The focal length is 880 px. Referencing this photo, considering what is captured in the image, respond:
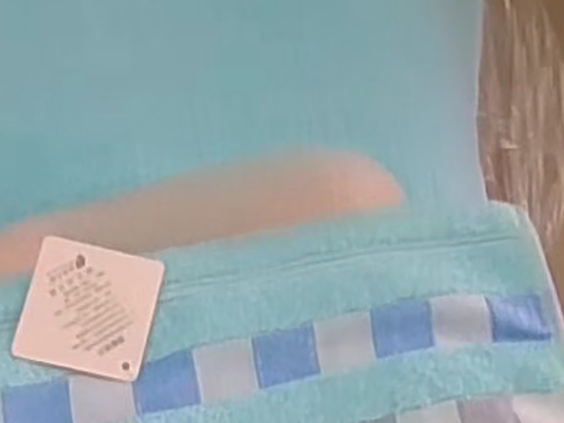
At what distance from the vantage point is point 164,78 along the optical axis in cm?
56.7

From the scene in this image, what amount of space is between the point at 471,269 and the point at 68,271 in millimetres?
169

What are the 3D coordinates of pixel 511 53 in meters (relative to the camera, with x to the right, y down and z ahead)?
(0.216, -0.149, 0.833)

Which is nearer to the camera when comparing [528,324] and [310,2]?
[528,324]

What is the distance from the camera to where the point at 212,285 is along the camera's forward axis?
14.44 inches

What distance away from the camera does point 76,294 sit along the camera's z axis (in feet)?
1.16

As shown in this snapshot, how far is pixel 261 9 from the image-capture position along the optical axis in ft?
1.94

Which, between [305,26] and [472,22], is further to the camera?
[472,22]

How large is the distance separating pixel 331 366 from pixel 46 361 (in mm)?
113

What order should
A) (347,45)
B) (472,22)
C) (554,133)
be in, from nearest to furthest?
(347,45) → (472,22) → (554,133)

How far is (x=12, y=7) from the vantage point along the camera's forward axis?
57.4 centimetres

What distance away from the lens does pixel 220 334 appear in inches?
13.97

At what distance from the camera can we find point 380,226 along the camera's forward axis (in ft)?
1.26

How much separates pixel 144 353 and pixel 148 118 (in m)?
0.23

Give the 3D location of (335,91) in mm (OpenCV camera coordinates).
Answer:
(35, -77, 570)

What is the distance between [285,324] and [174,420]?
0.06 meters

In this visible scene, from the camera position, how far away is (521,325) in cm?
36.8

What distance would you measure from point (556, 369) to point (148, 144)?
0.946 feet

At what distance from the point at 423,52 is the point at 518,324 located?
0.970ft

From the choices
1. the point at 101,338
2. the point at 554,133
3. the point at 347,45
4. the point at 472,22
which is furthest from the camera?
the point at 554,133

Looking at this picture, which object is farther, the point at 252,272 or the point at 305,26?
the point at 305,26

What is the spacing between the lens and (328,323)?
359 millimetres

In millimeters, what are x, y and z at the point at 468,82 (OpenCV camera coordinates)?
(144, -100, 683)
